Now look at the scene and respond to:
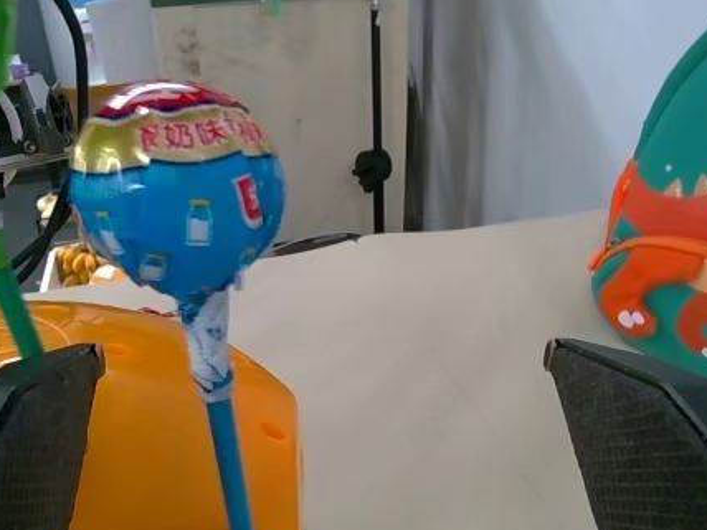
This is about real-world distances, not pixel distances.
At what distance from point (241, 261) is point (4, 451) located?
1.63 inches

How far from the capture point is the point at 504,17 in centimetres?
109.0

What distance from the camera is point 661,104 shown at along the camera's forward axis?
1.683ft

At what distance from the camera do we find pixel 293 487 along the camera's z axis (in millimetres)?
122

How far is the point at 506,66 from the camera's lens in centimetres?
110.8

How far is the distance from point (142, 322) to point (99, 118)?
0.072 meters

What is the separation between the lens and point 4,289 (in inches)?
3.77

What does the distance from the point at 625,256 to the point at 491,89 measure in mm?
713

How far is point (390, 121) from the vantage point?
3.789 ft

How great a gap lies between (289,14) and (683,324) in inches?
30.68

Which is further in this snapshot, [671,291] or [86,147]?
[671,291]

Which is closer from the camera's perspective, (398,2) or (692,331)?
(692,331)

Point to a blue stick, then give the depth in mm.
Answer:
(179, 195), 88 mm

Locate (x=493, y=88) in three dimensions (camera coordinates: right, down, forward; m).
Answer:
(0.235, -0.299, 1.154)

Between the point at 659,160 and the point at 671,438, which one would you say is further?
the point at 659,160

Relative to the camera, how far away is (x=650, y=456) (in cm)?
7.7

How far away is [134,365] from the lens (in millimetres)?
133

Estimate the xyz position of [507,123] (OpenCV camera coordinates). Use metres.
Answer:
(0.253, -0.234, 1.123)
